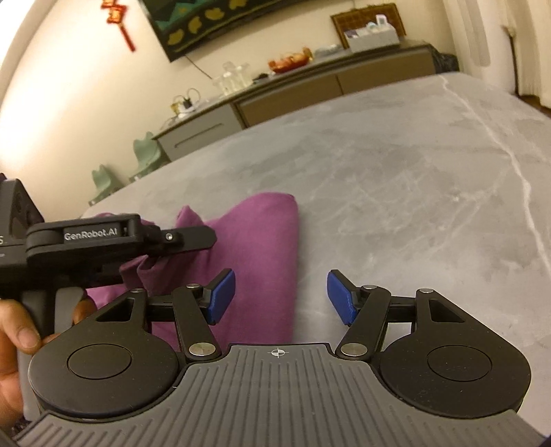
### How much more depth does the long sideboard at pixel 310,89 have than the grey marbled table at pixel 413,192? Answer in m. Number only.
1.0

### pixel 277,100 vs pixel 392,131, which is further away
pixel 277,100

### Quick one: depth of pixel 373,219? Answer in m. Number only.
0.2

